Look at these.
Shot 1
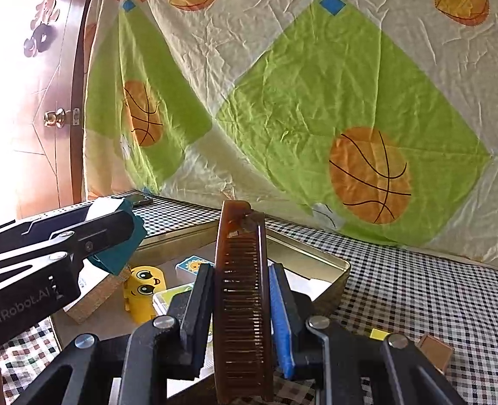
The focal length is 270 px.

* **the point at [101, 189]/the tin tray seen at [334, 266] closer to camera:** tin tray seen at [334, 266]
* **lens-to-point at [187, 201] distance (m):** 0.590
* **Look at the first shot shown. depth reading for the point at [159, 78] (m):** 0.544
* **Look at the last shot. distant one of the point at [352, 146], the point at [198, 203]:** point at [198, 203]
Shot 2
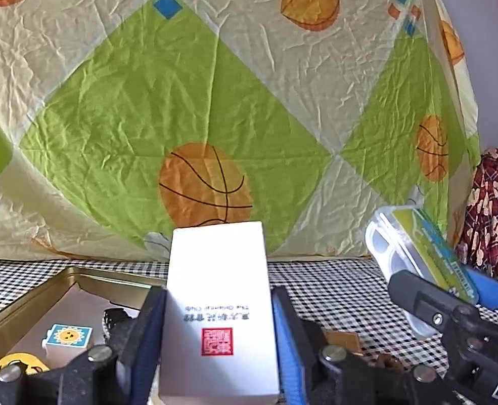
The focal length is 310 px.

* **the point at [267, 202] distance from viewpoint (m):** 0.527
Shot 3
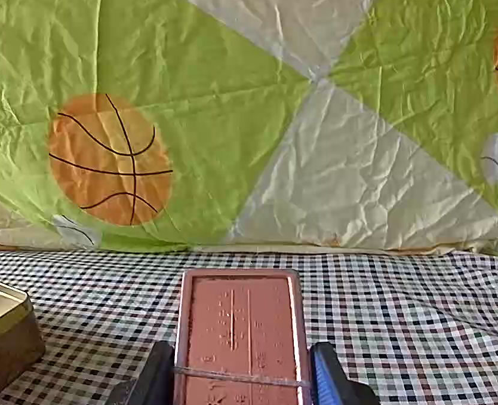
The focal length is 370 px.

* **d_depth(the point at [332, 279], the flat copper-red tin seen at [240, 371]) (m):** 0.281
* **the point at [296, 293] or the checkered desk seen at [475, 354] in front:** point at [296, 293]
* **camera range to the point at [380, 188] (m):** 0.413
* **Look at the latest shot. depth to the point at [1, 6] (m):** 0.345
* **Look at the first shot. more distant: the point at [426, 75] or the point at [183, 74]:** point at [183, 74]
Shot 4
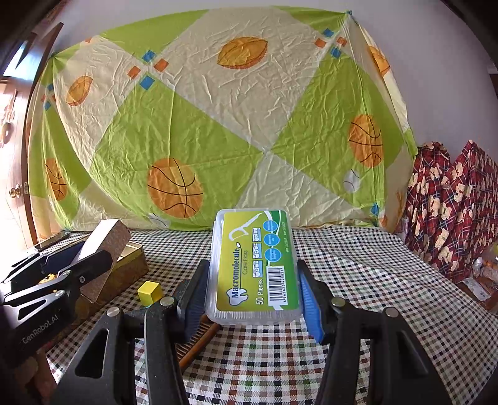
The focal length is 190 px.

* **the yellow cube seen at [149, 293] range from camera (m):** 0.218
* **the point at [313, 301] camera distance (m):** 0.079
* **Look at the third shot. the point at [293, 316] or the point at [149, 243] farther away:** point at [149, 243]
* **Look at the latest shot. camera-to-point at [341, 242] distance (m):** 0.419
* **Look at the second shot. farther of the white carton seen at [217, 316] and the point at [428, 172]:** point at [428, 172]
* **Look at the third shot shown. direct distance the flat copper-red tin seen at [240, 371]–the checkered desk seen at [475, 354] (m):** 0.251
